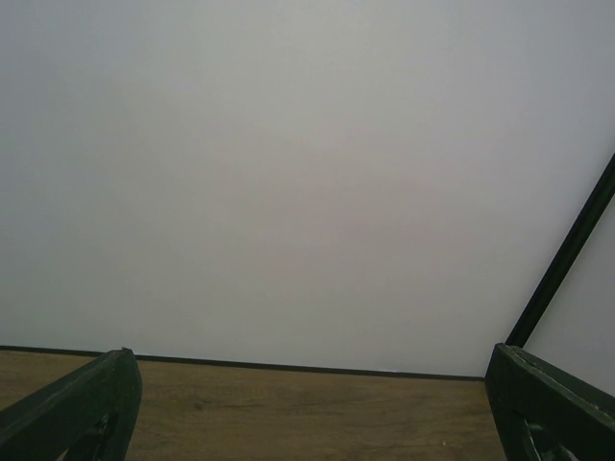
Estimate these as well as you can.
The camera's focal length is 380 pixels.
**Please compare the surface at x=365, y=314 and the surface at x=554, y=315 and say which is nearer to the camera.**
the surface at x=365, y=314

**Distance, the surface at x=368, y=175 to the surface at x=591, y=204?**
562 millimeters

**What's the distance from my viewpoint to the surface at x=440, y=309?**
831 millimeters

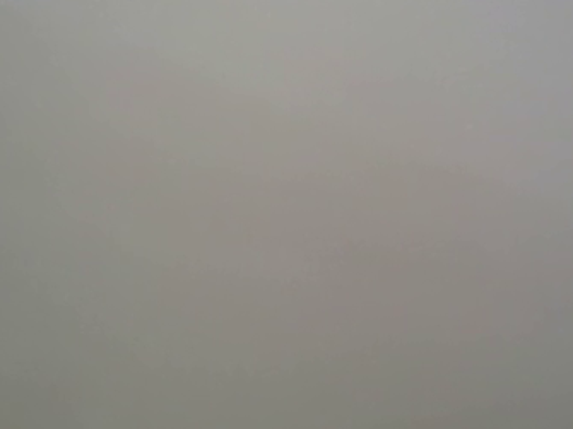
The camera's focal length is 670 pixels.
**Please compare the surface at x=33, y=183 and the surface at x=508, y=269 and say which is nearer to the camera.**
the surface at x=33, y=183

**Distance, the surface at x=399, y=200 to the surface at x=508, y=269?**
177 millimeters

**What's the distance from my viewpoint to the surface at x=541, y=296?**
792 millimeters

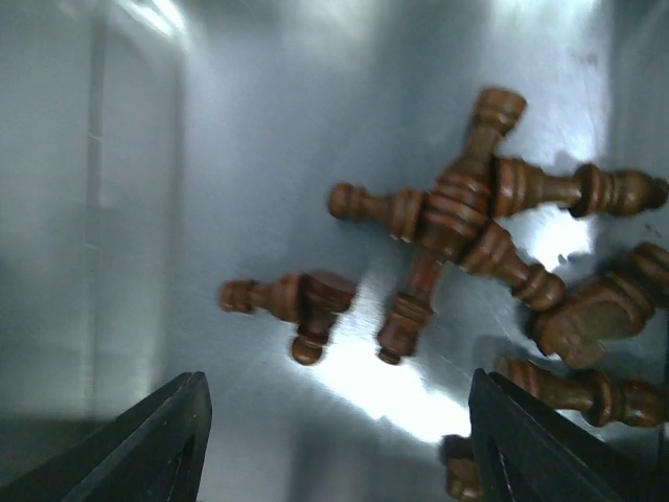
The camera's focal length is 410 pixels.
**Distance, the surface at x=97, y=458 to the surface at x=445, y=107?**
119 millimeters

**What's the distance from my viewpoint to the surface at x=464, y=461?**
124 millimeters

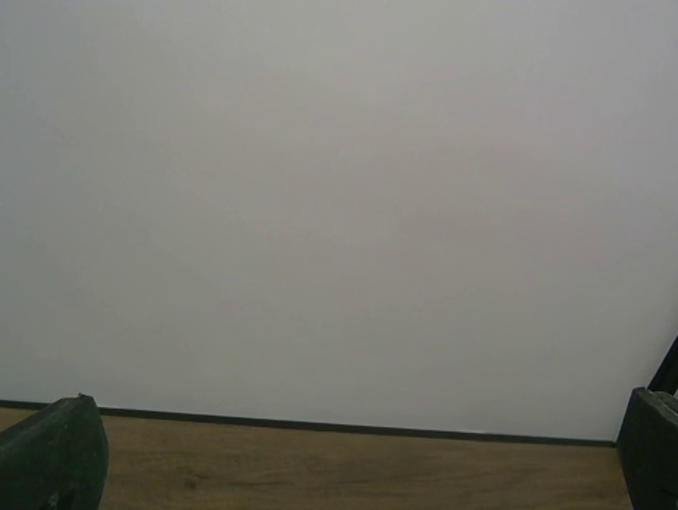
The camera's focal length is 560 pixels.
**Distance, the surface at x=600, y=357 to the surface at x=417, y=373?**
323 millimeters

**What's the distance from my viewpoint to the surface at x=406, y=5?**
562 millimeters

